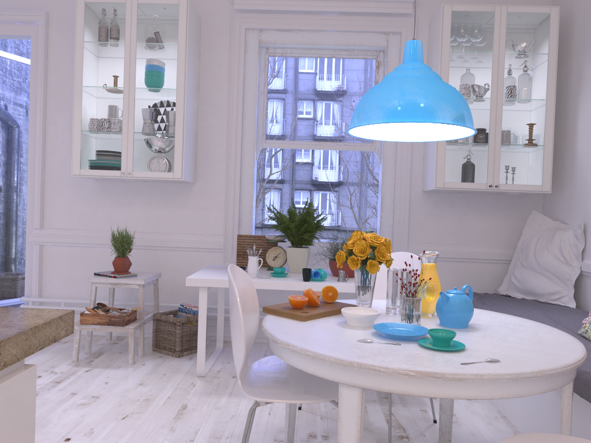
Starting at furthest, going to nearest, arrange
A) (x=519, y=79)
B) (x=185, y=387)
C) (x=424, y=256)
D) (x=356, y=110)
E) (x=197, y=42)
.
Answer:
(x=197, y=42) > (x=519, y=79) > (x=185, y=387) > (x=356, y=110) > (x=424, y=256)

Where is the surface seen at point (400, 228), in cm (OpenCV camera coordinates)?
(83, 6, 403)

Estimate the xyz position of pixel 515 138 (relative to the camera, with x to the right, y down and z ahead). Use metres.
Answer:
(1.55, -0.58, 3.61)

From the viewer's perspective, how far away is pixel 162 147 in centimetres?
369

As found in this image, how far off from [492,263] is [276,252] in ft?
5.68

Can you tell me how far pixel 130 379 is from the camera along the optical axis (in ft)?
10.0

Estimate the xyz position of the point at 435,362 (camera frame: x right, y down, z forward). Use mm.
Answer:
(398, 402, 1457)

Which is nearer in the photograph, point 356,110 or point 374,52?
point 356,110

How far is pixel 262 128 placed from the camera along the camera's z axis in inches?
165

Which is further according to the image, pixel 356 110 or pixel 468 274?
pixel 468 274

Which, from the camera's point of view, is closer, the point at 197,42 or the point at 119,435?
the point at 119,435

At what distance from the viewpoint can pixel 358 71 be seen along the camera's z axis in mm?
4172

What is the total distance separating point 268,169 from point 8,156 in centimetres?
344

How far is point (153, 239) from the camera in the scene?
4089 millimetres

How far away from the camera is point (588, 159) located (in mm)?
3363

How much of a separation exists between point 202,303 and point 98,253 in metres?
1.45

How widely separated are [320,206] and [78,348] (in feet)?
14.9

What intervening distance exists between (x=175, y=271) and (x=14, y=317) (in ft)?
10.7

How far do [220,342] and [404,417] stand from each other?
1590 millimetres

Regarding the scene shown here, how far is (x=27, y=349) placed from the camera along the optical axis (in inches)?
32.2

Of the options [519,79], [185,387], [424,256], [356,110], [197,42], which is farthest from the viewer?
[197,42]

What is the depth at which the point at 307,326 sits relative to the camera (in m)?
1.86

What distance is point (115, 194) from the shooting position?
4.10 meters
